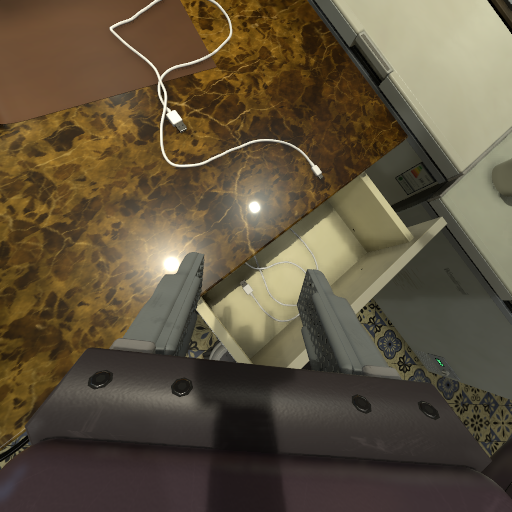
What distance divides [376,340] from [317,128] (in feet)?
4.523

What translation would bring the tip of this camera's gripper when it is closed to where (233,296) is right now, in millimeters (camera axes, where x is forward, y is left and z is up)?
(352, 45, -69)

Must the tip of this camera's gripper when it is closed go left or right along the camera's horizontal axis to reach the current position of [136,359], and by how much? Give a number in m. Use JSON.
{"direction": "left", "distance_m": 0.028}

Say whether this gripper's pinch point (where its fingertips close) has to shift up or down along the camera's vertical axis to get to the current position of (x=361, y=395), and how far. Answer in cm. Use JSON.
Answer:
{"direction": "down", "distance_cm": 2.0}

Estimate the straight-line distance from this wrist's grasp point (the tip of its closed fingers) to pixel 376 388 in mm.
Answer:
97

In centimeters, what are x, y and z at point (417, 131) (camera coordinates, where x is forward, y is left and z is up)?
(69.9, -46.8, 36.1)

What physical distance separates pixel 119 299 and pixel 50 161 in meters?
0.199

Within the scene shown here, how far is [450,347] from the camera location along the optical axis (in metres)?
1.149

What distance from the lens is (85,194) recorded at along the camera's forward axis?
1.029 ft

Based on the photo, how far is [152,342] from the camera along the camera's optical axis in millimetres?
76

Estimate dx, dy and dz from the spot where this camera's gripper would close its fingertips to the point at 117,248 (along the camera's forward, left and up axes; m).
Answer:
(0.160, 0.178, 0.025)

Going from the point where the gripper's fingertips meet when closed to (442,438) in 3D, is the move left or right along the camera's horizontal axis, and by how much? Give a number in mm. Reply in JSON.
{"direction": "right", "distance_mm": 44}

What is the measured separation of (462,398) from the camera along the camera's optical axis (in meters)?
1.491

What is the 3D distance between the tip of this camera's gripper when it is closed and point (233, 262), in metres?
0.193

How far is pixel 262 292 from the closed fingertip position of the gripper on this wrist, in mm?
372

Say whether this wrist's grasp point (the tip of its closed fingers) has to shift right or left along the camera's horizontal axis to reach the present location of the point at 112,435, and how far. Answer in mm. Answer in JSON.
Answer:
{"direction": "left", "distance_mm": 25}

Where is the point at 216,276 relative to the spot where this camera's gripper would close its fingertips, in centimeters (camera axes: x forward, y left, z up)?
(18.2, 5.3, -1.3)

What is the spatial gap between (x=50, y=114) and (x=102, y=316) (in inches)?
10.82

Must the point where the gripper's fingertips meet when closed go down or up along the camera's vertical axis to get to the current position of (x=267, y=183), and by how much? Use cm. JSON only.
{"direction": "up", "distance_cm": 12.8}

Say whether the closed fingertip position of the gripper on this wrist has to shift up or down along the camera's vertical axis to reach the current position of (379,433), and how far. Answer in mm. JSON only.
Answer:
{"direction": "down", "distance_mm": 23}
